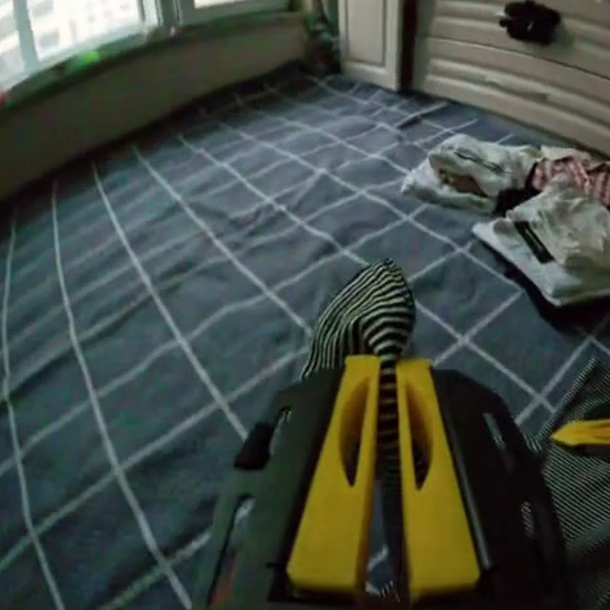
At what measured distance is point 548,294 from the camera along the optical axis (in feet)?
2.87

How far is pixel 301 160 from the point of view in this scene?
1.72 m

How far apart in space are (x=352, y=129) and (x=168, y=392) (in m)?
1.68

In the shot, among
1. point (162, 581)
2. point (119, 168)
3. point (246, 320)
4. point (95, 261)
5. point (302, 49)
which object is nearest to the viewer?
point (162, 581)

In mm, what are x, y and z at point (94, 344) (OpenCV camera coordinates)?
(-630, 96, 1035)

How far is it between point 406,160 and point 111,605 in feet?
6.04

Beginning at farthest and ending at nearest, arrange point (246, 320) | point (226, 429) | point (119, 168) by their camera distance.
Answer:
point (119, 168)
point (246, 320)
point (226, 429)

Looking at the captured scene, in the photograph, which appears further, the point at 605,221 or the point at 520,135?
the point at 520,135

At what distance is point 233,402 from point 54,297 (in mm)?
894

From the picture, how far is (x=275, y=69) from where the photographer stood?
2649 mm

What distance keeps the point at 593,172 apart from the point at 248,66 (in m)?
2.39

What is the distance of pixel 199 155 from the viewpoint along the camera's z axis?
6.300 ft

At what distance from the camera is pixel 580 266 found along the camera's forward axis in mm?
860

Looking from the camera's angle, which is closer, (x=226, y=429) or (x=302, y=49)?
(x=226, y=429)

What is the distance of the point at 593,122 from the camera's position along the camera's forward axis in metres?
1.37

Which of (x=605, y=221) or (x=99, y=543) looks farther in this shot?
(x=605, y=221)

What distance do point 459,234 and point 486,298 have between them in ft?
1.01

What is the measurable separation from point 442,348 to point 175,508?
28.44 inches

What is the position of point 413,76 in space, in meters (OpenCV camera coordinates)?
(0.622, -1.513, 2.139)

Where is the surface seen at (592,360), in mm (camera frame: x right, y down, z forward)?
(752, 128, 781)

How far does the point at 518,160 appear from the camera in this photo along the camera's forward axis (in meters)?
1.30

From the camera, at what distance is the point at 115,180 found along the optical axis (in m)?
1.86

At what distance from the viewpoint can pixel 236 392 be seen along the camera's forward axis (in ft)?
2.84
